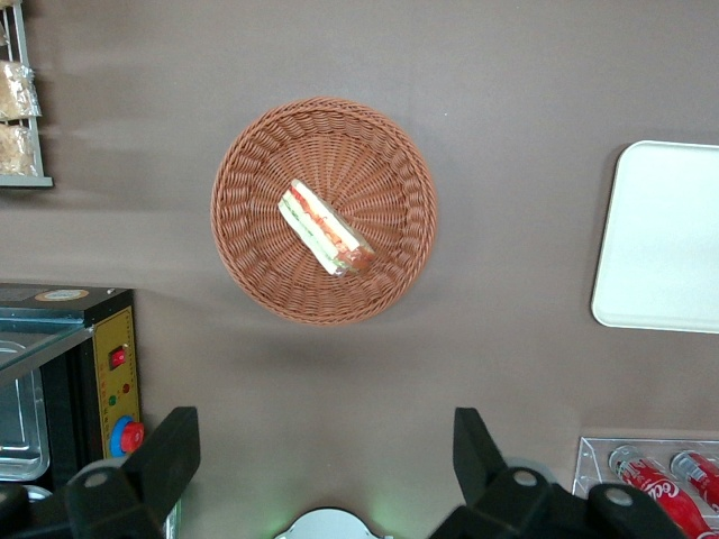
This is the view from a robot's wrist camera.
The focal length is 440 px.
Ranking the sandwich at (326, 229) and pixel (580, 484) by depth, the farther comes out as pixel (580, 484).
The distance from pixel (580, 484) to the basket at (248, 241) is 65 centimeters.
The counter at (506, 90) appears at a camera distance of 58 centimeters.
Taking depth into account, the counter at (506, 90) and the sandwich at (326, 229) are 31 centimeters apart.
